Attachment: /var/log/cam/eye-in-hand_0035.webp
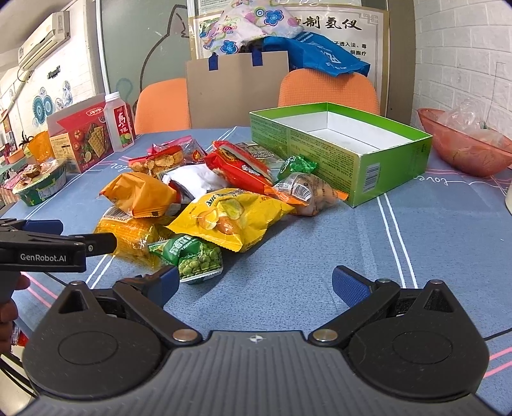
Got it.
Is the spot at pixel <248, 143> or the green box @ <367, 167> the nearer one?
In this photo, of the spot at pixel <248, 143> and the green box @ <367, 167>, the one closer to the camera is the green box @ <367, 167>.
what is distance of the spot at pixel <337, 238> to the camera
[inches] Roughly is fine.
From where the picture was taken, the spot at pixel <337, 238> is about 9in away.
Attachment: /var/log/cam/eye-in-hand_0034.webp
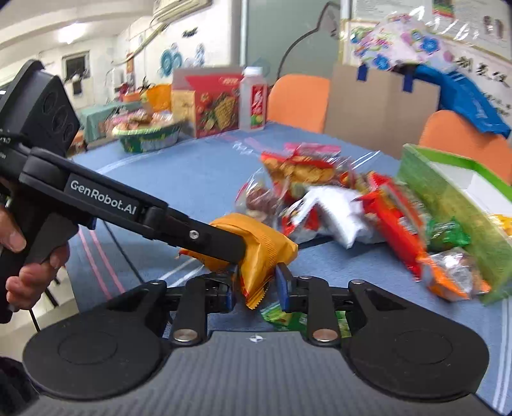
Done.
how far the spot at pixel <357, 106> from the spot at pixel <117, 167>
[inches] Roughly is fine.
The spot at pixel <357, 106> and the spot at pixel <117, 167> sit about 31in from each other.
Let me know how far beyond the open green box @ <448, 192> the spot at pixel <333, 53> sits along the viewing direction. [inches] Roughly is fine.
The spot at pixel <333, 53> is farther from the camera than the open green box @ <448, 192> by 30in.
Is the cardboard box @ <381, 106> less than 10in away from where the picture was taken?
no
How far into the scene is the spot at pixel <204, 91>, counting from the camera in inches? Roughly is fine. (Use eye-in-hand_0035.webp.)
The spot at pixel <204, 91> appears at a camera distance of 34in.
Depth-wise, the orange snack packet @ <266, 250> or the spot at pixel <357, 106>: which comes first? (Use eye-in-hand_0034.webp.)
Of the orange snack packet @ <266, 250> and the spot at pixel <357, 106>, the shallower in depth is the orange snack packet @ <266, 250>.
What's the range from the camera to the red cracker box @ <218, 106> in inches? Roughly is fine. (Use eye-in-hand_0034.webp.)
The camera's distance to the red cracker box @ <218, 106> comes out to 20in.
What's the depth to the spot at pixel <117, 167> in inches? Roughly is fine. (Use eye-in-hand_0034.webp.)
The picture puts the spot at pixel <117, 167> at a depth of 15in.
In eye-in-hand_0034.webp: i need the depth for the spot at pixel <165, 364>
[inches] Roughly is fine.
Seen from the camera, the spot at pixel <165, 364> lies at a depth of 2in.
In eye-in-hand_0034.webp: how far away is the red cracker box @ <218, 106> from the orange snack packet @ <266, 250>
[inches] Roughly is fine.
Straight-line distance, the orange snack packet @ <266, 250> to the red cracker box @ <218, 106>: 18in.
